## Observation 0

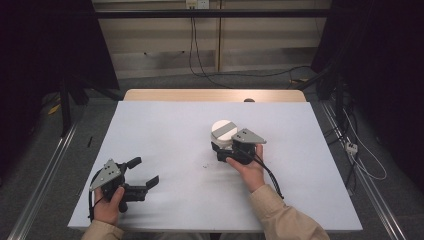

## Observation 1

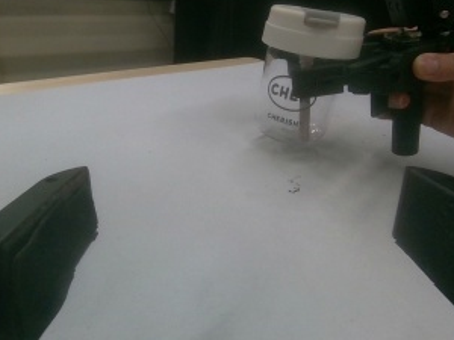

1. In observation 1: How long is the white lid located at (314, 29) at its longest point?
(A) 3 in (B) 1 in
A
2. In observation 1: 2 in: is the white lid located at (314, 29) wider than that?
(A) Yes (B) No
B
